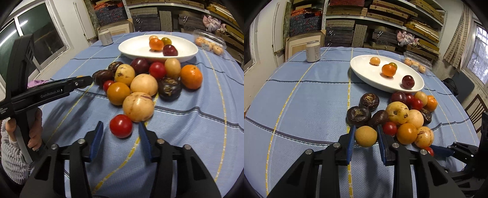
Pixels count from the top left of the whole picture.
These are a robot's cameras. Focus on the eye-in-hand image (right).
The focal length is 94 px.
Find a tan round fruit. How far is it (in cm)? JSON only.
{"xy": [366, 136], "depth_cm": 10.5}
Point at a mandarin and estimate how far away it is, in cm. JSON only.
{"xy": [389, 70], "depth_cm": 27.4}
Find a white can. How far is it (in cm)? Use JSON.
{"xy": [313, 51], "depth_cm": 29.2}
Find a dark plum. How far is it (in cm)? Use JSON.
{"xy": [408, 82], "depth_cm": 24.6}
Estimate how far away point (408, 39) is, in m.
1.023
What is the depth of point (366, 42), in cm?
130.5
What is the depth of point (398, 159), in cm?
6.1
